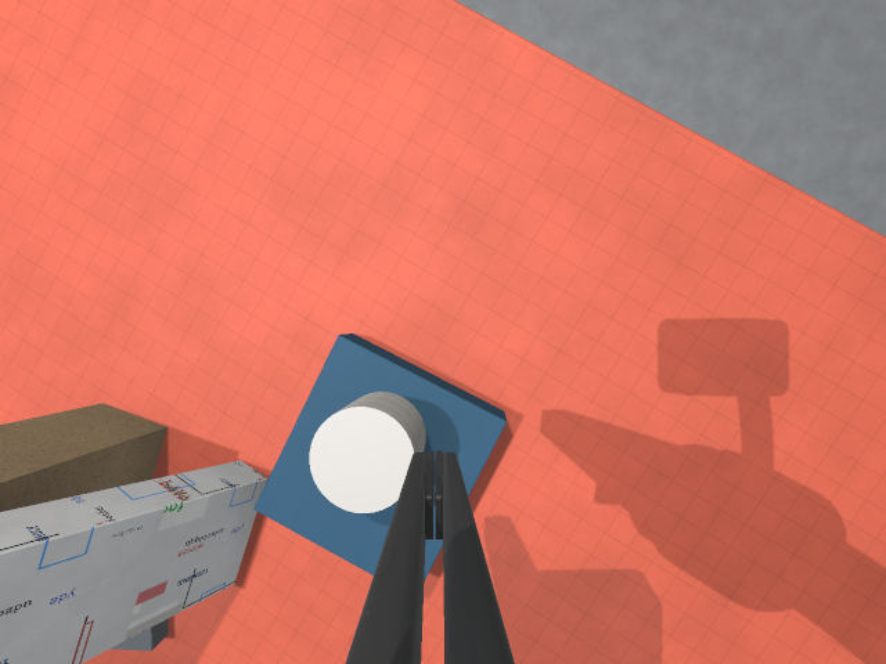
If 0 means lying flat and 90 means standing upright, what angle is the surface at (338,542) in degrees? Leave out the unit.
0
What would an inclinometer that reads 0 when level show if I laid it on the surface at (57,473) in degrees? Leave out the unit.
90
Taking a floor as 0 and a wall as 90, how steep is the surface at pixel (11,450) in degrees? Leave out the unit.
90
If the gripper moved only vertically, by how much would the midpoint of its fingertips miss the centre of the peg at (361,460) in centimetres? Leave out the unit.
4.4
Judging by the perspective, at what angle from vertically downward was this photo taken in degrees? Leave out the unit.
5
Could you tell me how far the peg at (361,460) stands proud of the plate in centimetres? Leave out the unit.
4.5
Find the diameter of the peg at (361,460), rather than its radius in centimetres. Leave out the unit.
5.1
